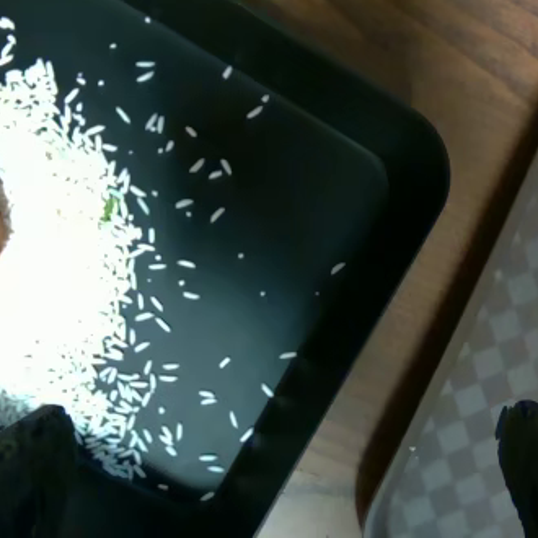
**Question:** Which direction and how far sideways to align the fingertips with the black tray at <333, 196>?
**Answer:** 2 centimetres right

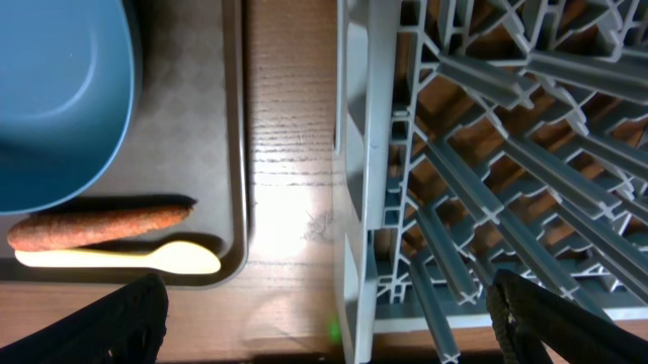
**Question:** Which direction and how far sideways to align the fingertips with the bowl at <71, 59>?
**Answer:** 15 centimetres left

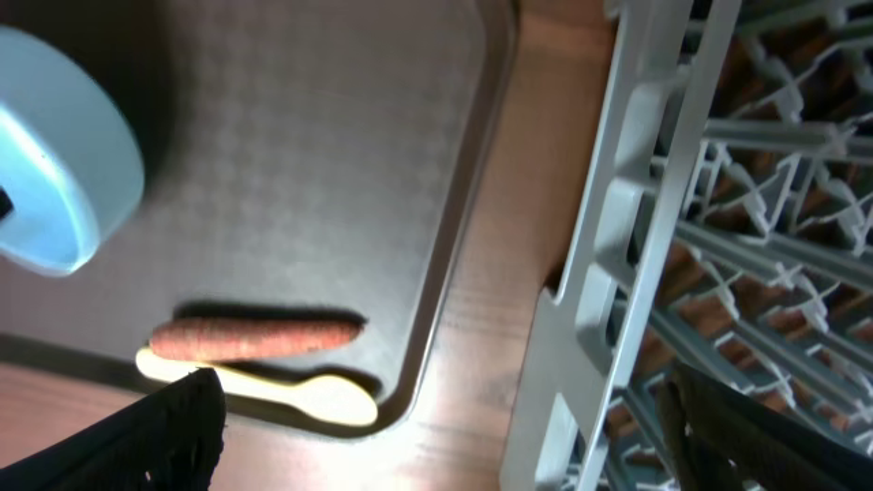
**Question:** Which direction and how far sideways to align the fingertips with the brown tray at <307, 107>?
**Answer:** 7 centimetres left

